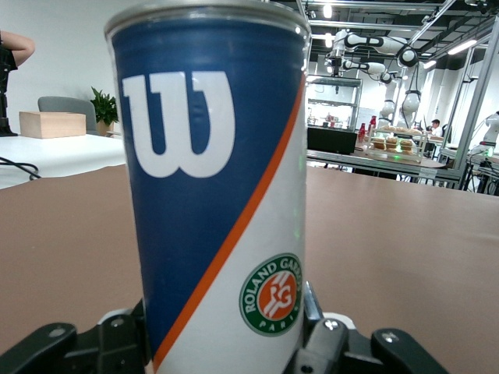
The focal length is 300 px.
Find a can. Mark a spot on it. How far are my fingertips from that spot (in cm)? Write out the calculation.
Where the fingertips would meet: at (233, 304), depth: about 16.4 cm
Can: at (211, 179), depth: about 8.3 cm
Forward = object depth - fingertip depth = 8.3 - 16.4 = -8.1 cm
Right of the fingertips: about -0.1 cm
Down from the fingertips: about -6.5 cm
Total distance = sqrt(forward^2 + right^2 + down^2) = sqrt((-8.1)^2 + (-0.1)^2 + (-6.5)^2) = 10.4 cm
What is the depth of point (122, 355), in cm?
8.7
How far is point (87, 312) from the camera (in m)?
0.262
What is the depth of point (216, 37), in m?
0.075
